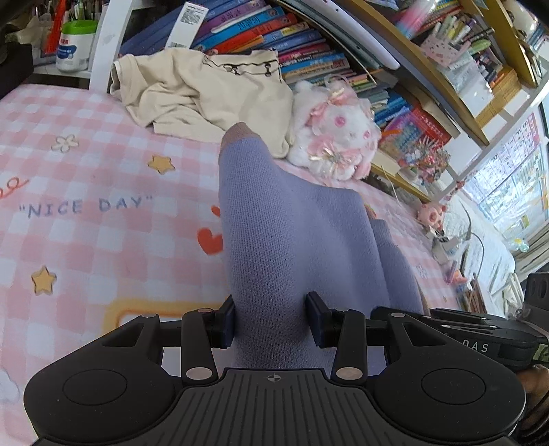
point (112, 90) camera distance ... 0.292 m
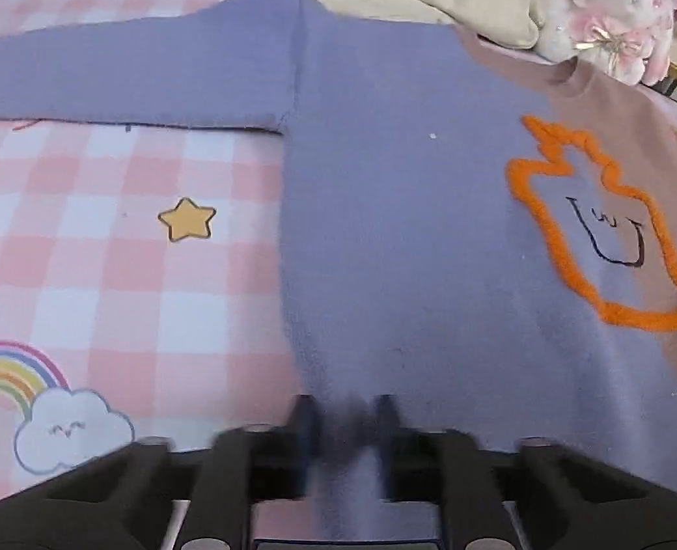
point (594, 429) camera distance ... 0.164 m
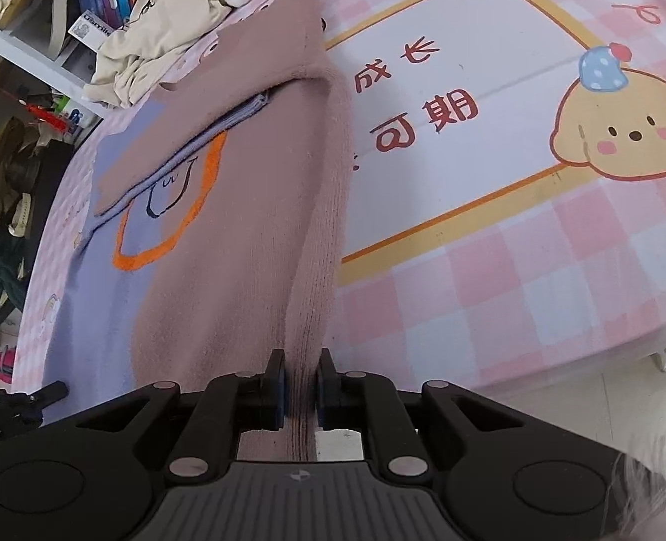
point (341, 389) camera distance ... 0.096 m
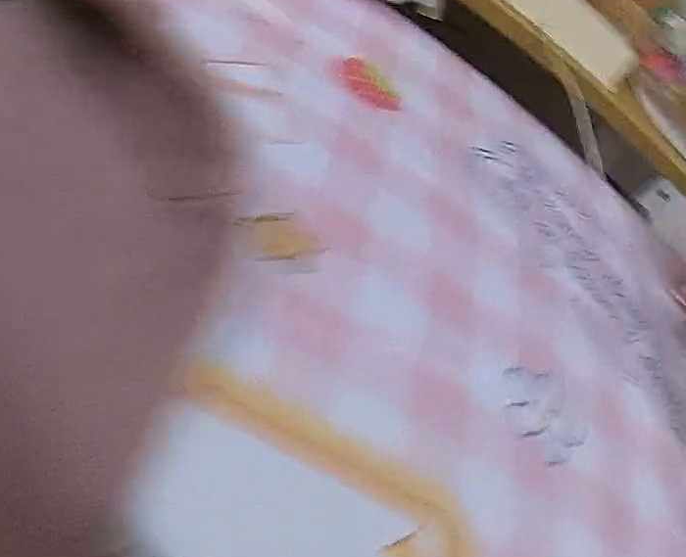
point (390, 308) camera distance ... 0.262 m
